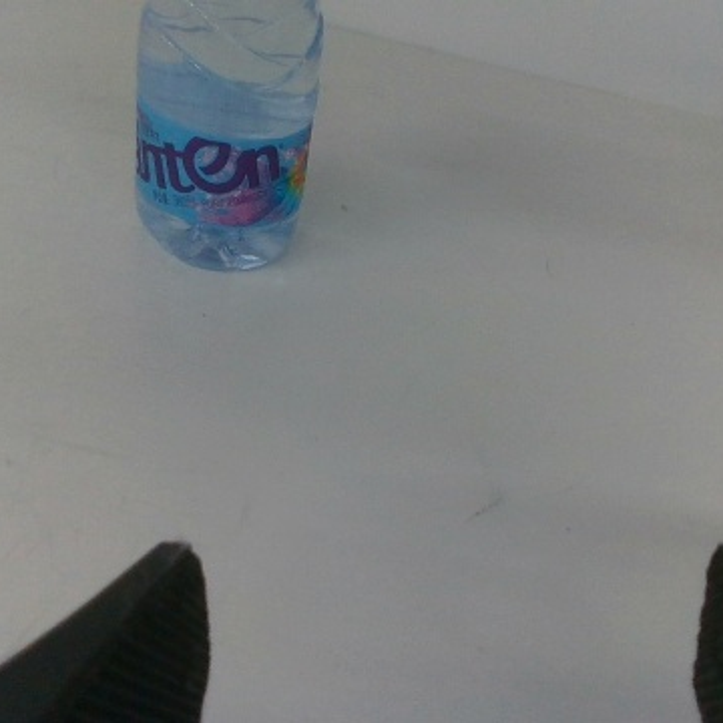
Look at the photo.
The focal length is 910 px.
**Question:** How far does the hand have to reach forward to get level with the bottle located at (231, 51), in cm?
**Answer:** Roughly 23.7cm ahead of the tips.

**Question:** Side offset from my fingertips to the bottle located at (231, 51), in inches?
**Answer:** 2.8in to the left or so.

